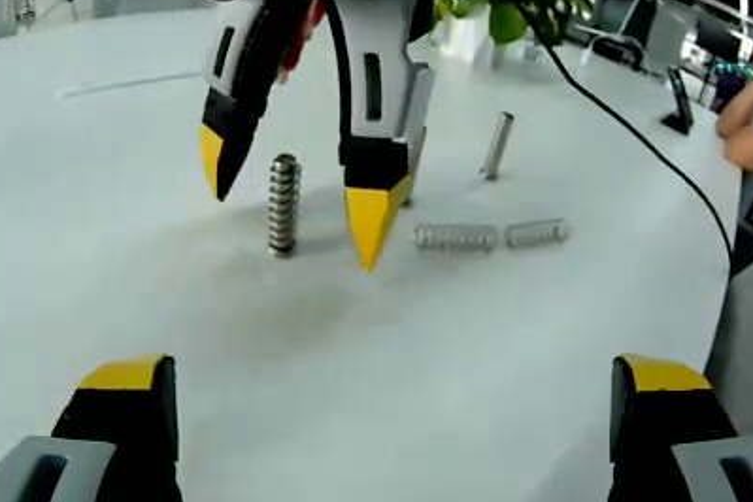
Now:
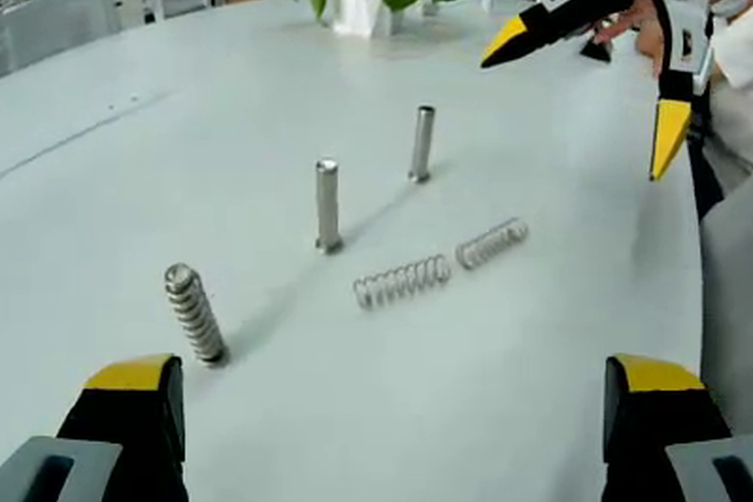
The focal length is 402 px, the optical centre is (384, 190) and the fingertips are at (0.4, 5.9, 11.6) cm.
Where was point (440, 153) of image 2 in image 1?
[512, 162]
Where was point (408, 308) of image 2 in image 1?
[455, 259]
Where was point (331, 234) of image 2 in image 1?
[404, 194]
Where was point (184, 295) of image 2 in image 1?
[285, 177]
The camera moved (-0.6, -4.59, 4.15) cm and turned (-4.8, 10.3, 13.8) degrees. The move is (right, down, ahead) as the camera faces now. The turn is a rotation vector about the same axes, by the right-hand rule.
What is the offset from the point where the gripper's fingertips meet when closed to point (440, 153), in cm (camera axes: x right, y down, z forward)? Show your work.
In image 1: (512, 162)
Lens distortion: small
With the camera's turn undone = (512, 162) rotated by (4.8, -10.3, -13.8) degrees = (424, 109)
Parallax in y = 109 − 153 = -44 px
Pixels from centre = 109 − 190 = -81 px
Depth = (focal length × move down − pixels from centre × move ahead) ÷ parallax = (402 × (-4.59) − (-81) × 4.15) ÷ (-44) = (-1845.18 − (-336.15)) ÷ (-44) = -1509.03 ÷ (-44) = 34.3 cm
Right of the camera = (x − centre x) × depth ÷ focal length = (440 − 384) × 34.3 ÷ 402 = 4.8 cm
Down from the camera = (y − centre y) × depth ÷ focal length = (153 − 190) × 34.3 ÷ 402 = -3.2 cm
Offset = (right, down, depth) − fingertips = (4.8, -3.2, 34.3) − (0.4, 5.9, 11.6) = (4.4, -9.1, 22.7) cm
Between the fingers? no
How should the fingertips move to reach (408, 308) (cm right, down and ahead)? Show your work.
In image 1: (455, 259)
Lens distortion: small
With the camera's turn undone = (455, 259) rotated by (4.8, -10.3, -13.8) degrees = (392, 214)
Parallax in y = 214 − 308 = -94 px
Pixels from centre = 214 − 190 = 24 px
Depth = (focal length × move down − pixels from centre × move ahead) ÷ parallax = (402 × (-4.59) − 24 × 4.15) ÷ (-94) = (-1845.18 − 99.6) ÷ (-94) = -1944.78 ÷ (-94) = 20.7 cm
Right of the camera ≈ 1.2 cm
Down from the camera ≈ 6.3 cm
Offset = (right, down, depth) − fingertips = (1.2, 6.3, 20.7) − (0.4, 5.9, 11.6) = (0.8, 0.4, 9.1) cm
Between the fingers? no
